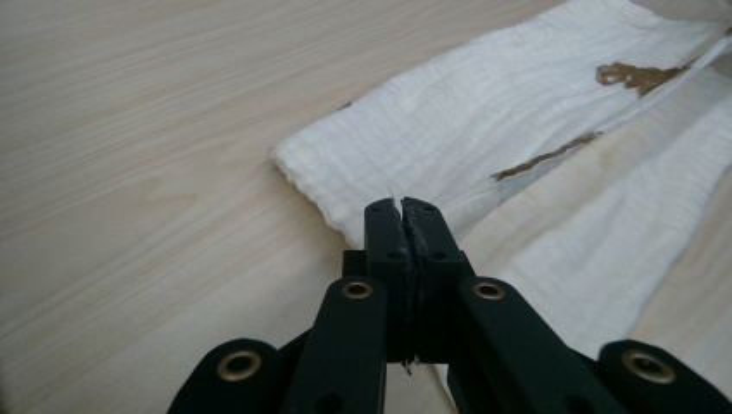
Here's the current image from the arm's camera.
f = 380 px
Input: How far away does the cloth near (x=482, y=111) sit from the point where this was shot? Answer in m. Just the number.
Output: 0.215
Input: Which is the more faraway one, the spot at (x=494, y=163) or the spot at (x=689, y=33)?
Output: spot at (x=689, y=33)
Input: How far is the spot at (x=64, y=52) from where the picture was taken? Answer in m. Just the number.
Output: 0.237
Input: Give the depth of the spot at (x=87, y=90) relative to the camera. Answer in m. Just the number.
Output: 0.217
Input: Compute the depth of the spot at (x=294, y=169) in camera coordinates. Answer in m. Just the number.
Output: 0.183
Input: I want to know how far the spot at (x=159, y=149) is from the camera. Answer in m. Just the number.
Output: 0.193
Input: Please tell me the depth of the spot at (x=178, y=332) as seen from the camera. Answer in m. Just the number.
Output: 0.140
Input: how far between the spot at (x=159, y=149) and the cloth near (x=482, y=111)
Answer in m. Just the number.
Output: 0.177
